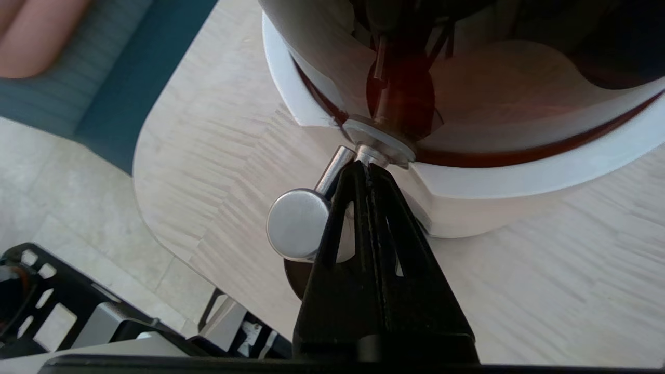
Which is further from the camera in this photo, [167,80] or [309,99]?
[167,80]

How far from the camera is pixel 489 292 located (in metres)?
0.332

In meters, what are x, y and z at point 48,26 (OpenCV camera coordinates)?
(-0.699, -0.397, 0.814)

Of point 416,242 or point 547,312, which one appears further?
point 547,312

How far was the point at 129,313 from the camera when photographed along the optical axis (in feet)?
1.630

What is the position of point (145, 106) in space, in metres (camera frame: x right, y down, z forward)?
(-0.531, -0.232, 0.941)

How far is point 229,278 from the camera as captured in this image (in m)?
0.407

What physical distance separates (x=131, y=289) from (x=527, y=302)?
4.822ft

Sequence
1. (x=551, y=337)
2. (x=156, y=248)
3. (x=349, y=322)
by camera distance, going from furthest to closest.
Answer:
(x=156, y=248) > (x=551, y=337) > (x=349, y=322)

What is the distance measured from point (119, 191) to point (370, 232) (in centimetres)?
166.8

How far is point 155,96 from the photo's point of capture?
938mm

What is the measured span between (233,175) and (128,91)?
76.4 cm

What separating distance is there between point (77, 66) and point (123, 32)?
169mm

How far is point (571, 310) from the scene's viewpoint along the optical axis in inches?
12.25

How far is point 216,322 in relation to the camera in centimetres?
91.8

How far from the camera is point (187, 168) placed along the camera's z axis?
459 mm

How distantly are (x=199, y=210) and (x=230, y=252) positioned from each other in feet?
0.245

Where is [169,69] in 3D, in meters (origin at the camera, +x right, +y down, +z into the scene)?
(-0.468, -0.339, 0.950)

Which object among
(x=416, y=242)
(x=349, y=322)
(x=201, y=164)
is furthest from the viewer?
(x=201, y=164)

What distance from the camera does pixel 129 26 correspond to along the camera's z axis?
1017 mm

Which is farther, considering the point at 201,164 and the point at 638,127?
the point at 201,164

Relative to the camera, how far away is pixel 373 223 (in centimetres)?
9.3

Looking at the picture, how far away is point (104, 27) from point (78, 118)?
28.0 centimetres
